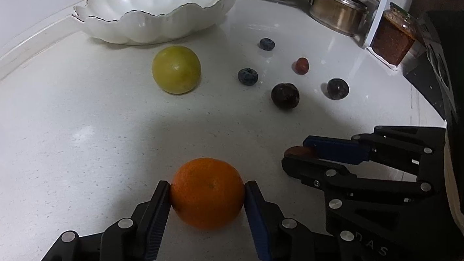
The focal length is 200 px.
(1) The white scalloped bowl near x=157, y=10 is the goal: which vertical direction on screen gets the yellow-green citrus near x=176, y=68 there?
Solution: Up
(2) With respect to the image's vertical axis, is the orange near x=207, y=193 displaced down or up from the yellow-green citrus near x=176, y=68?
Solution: Down
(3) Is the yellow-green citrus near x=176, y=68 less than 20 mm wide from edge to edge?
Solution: No
